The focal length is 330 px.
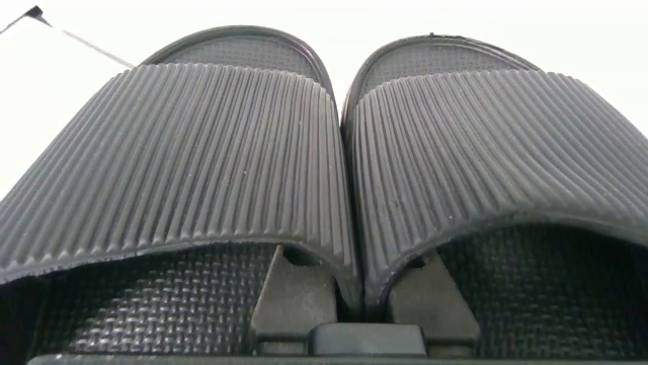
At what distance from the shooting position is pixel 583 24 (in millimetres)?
332

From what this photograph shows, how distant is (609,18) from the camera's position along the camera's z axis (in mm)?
332
